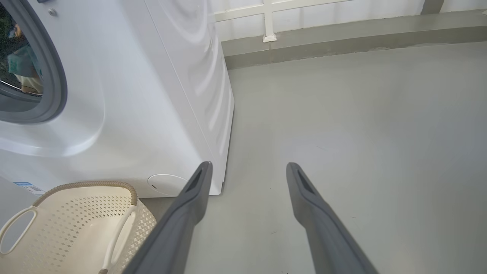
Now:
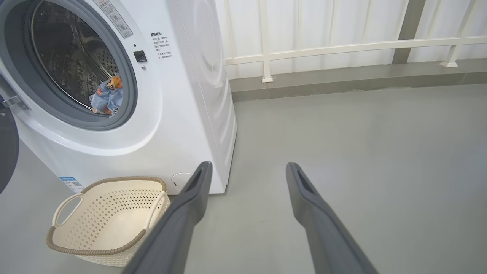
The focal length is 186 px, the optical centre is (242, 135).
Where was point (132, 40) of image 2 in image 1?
out of view
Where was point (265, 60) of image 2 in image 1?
[266, 12]
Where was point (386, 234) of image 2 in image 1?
[444, 251]
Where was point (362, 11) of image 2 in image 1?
out of view
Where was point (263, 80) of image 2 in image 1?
[264, 39]
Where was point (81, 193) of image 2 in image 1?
[33, 206]
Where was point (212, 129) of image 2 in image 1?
[195, 112]
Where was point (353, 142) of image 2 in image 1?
[385, 117]
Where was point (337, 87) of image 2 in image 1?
[356, 45]
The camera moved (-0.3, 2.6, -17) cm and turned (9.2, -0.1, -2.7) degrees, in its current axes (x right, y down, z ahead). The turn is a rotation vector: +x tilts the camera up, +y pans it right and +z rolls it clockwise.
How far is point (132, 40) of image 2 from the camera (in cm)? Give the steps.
In image 1: out of view, so can't triangulate
Depth by eye ≈ 35.8 cm
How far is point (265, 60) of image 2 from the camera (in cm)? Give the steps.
In image 1: (266, 12)
Lens distortion: small
Corrected for the turn = (266, 12) rotated by (-9.2, 0.1, 2.7) degrees = (269, 52)
Disparity in y = 52 - 60 = -8 px, too small to triangulate
Depth by eye ≈ 109.8 cm
